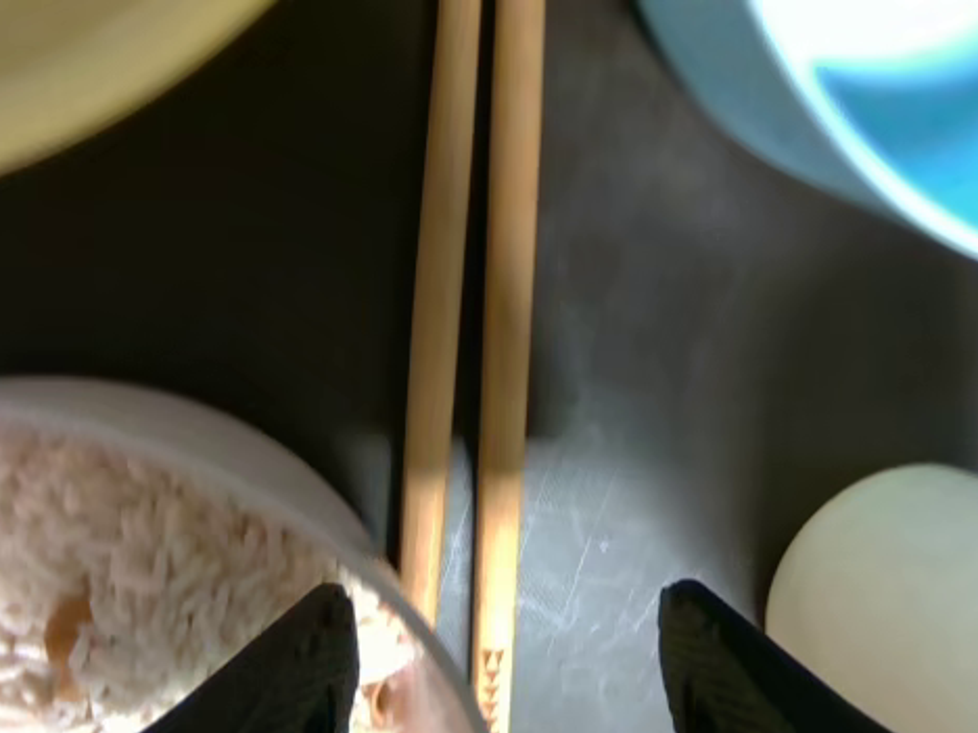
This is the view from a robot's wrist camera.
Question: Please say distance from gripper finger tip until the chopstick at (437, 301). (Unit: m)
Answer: approximately 0.047 m

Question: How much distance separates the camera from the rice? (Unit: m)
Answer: approximately 0.093 m

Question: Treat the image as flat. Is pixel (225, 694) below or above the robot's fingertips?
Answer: below

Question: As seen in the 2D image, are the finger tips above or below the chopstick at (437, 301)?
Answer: below

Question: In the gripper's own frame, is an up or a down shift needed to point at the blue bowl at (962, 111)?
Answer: up

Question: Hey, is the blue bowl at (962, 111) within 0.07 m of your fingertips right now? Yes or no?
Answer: no

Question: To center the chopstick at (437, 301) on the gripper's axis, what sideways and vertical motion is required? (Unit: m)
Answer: left by 0.009 m, then up by 0.037 m

